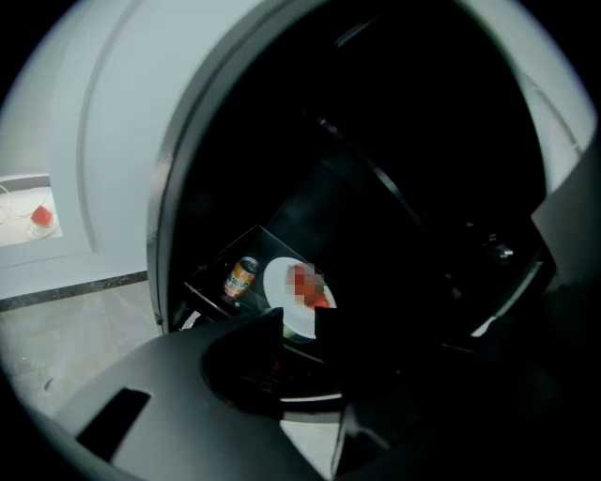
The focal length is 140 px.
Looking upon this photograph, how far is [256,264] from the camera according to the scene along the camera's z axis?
343 mm

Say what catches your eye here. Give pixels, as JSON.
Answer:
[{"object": "plate", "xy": [286, 283]}, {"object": "drink can", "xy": [242, 277]}]

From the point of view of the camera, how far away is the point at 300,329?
0.524 ft
